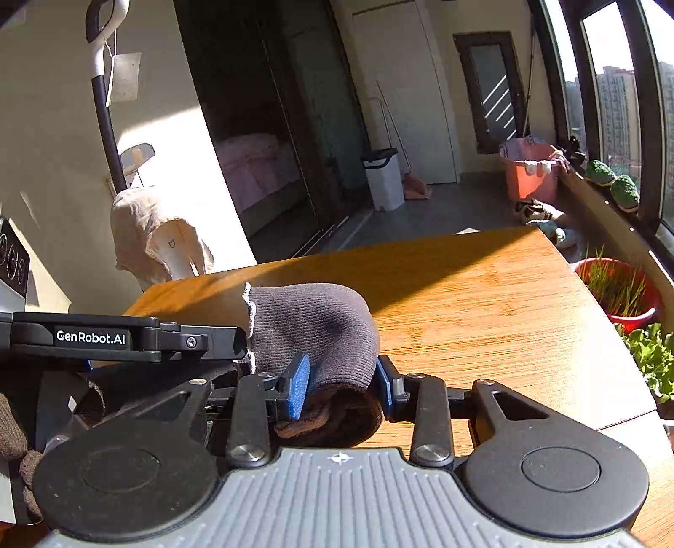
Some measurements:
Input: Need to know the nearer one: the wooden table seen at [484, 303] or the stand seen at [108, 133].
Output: The wooden table
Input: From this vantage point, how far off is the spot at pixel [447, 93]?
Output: 1939 mm
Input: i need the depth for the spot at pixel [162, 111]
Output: 724 mm
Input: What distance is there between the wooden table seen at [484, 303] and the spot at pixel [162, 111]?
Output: 970 mm
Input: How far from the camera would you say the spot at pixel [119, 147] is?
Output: 622 mm
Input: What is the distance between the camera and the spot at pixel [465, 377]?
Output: 185 mm
